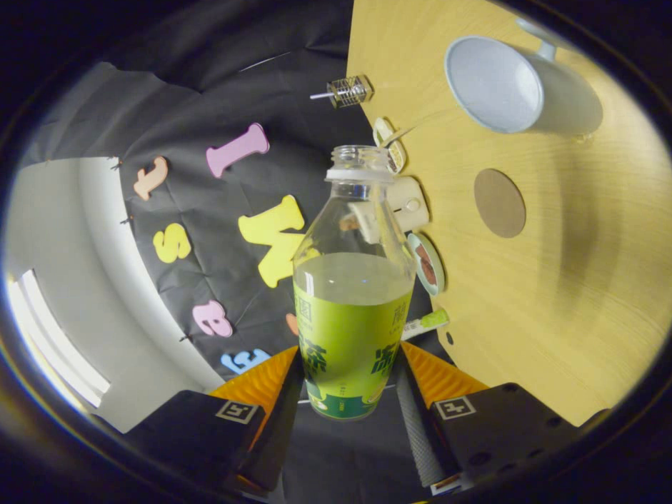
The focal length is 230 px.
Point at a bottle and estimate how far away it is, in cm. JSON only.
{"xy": [353, 274], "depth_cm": 9.0}
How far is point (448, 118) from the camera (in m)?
0.296
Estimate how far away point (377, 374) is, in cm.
10.7
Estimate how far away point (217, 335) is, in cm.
99.4
